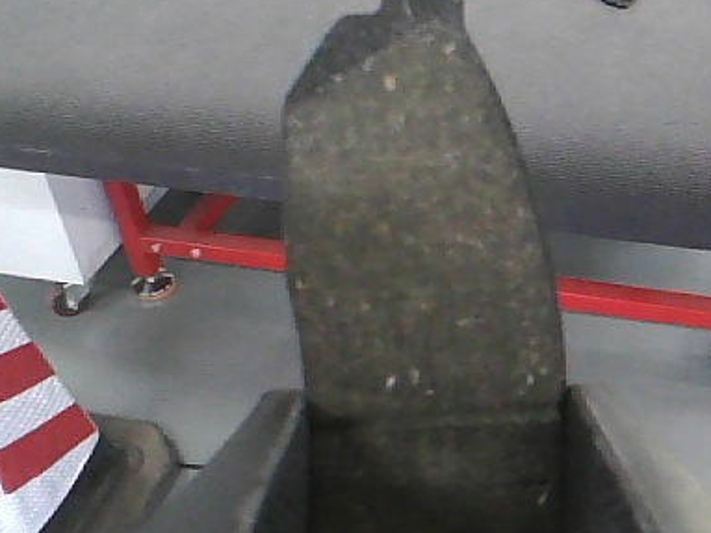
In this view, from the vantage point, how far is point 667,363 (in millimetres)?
1603

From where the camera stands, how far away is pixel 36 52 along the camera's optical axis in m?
0.849

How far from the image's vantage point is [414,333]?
0.115 meters

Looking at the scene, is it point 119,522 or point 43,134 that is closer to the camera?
point 43,134

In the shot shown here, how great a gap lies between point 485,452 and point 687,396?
1544 mm

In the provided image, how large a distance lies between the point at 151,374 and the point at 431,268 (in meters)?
1.676

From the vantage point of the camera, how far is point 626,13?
2.600ft

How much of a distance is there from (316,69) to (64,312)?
1.826 m

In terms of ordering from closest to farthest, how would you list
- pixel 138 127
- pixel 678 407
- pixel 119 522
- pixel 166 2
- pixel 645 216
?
pixel 645 216, pixel 138 127, pixel 166 2, pixel 119 522, pixel 678 407

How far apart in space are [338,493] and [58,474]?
1.319m

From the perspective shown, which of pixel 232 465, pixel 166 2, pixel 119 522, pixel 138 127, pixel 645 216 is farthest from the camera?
pixel 119 522

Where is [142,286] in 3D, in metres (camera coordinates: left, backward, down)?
(0.422, -1.876, 0.040)

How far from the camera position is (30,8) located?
3.026 ft

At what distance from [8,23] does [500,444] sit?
897 millimetres

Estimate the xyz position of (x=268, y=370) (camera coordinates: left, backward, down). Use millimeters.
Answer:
(159, -1714, 191)

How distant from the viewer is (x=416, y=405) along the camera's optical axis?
0.377 feet

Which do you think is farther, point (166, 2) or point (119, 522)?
point (119, 522)

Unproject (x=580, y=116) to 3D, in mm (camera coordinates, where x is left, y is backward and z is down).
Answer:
(-170, -679, -114)

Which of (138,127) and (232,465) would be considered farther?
(138,127)

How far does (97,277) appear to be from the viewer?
196.2cm

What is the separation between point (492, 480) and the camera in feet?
0.377

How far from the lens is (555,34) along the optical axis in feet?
2.541

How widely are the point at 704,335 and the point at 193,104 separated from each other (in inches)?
46.91
